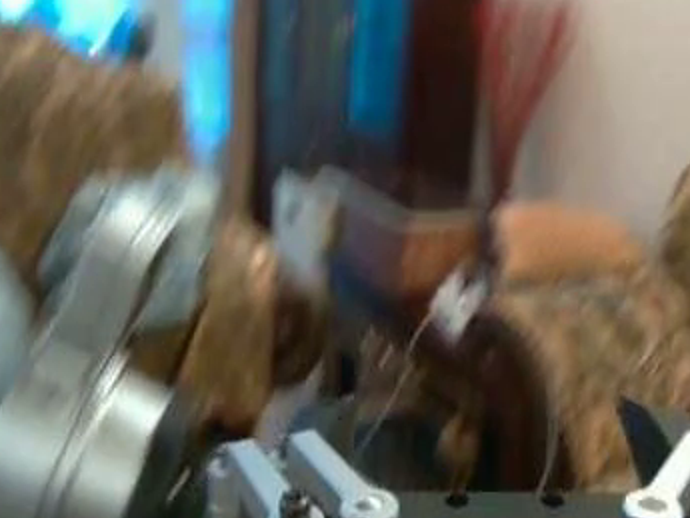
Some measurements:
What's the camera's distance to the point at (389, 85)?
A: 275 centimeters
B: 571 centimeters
A
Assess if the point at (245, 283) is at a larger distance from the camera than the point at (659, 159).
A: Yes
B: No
B
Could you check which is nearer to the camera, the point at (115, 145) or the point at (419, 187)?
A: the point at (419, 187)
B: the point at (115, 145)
B
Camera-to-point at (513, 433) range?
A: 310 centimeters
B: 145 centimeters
B
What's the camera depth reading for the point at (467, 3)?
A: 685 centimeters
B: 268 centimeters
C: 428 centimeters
B
